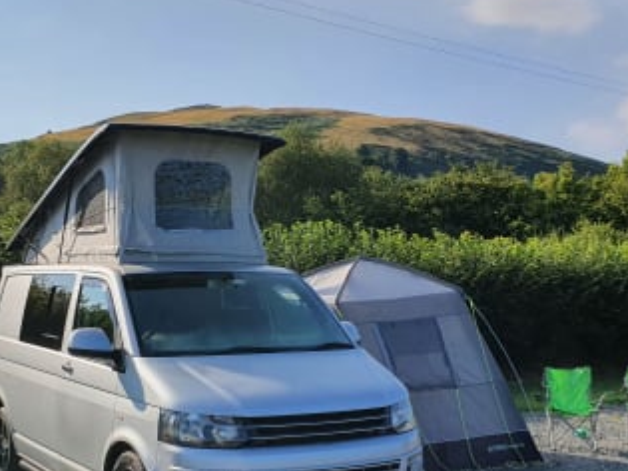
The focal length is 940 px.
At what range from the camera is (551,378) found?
10415mm

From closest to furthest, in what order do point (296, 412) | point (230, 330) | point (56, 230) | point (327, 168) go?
point (296, 412)
point (230, 330)
point (56, 230)
point (327, 168)

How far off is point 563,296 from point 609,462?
892 centimetres

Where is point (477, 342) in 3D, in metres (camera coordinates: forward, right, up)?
(9.30, 1.60, -1.05)

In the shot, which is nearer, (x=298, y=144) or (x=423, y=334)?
(x=423, y=334)

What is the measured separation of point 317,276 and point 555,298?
1006cm

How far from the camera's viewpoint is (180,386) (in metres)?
5.78

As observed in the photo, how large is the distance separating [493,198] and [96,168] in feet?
183

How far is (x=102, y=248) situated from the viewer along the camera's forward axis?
25.7 feet

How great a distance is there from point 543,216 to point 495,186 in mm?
3724

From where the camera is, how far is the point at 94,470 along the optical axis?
6405mm

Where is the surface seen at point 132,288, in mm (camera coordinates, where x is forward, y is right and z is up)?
(6779, -1318, -383)

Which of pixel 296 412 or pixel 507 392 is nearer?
pixel 296 412

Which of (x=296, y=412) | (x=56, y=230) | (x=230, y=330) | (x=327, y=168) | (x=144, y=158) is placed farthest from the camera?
(x=327, y=168)

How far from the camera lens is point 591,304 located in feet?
62.2

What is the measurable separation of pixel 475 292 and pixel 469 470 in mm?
8712

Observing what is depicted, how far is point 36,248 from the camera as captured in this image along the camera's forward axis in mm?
9786

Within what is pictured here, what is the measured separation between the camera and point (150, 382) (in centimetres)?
591

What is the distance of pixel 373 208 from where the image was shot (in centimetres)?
6217

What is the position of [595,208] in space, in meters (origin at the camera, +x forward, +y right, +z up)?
(65.63, 18.96, 1.71)

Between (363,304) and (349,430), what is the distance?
10.3 feet

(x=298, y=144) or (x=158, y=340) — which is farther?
(x=298, y=144)

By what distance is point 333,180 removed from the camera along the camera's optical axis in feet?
219
